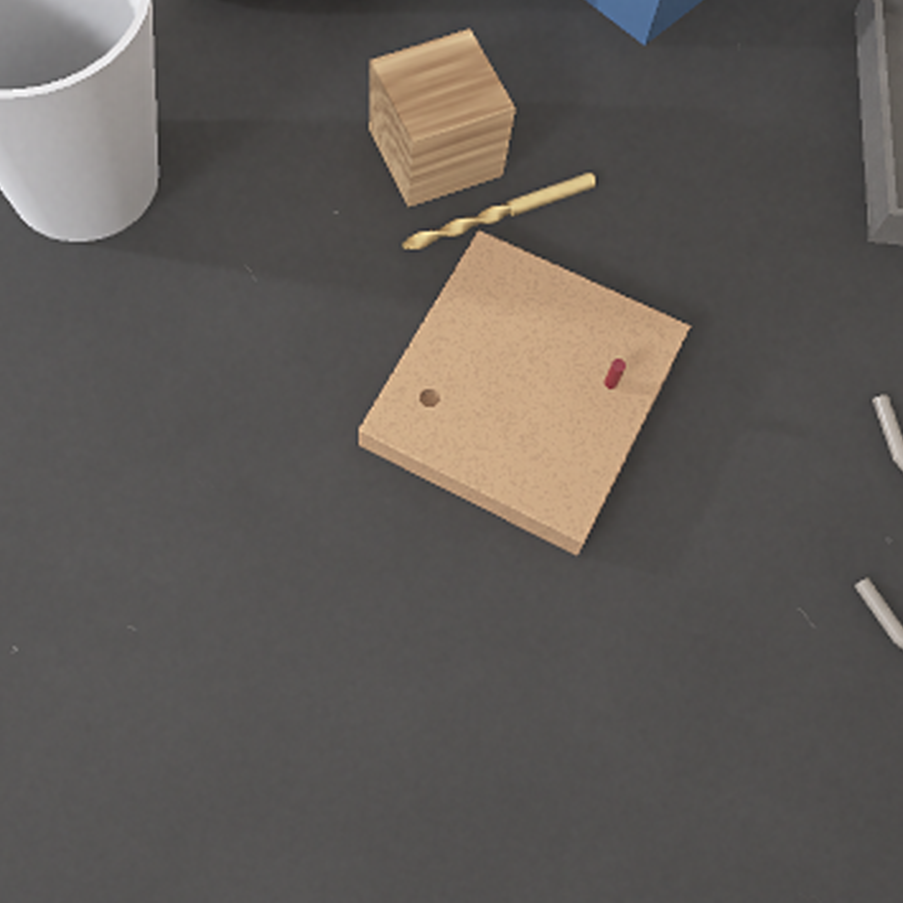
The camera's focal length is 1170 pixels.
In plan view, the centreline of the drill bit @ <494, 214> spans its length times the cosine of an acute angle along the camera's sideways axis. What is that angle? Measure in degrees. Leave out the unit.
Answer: 24
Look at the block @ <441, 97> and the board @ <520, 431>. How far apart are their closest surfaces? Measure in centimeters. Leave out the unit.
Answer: 2.7
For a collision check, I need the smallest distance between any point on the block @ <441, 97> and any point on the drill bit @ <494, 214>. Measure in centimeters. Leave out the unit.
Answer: 1.4
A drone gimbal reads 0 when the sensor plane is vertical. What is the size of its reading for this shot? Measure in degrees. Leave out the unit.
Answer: 67
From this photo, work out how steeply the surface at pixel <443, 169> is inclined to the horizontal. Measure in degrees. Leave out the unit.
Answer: 90
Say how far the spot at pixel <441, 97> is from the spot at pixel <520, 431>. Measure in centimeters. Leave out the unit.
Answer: 12.8
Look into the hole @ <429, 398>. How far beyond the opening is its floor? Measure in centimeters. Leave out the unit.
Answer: 0.4
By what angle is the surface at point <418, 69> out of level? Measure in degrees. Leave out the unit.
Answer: 0
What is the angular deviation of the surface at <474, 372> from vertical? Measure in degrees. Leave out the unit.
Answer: 90
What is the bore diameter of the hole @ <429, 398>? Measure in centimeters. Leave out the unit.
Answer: 0.7
